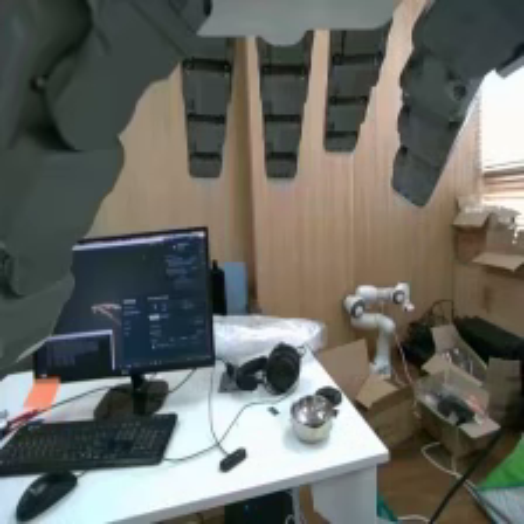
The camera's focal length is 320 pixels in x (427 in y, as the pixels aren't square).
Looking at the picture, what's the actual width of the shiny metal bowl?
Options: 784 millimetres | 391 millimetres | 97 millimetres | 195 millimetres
97 millimetres
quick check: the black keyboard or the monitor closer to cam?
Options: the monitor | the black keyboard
the black keyboard
